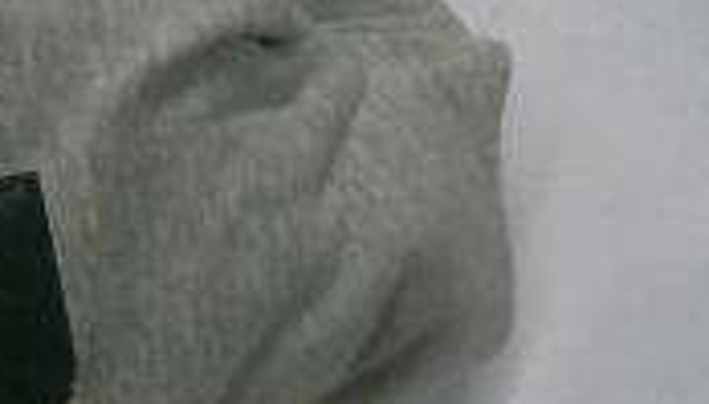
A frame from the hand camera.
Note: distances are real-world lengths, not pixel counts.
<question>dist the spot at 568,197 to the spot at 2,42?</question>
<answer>About 16 cm.</answer>
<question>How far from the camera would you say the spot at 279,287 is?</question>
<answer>Estimated at 15 cm.</answer>
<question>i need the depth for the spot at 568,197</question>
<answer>25 cm or so.</answer>
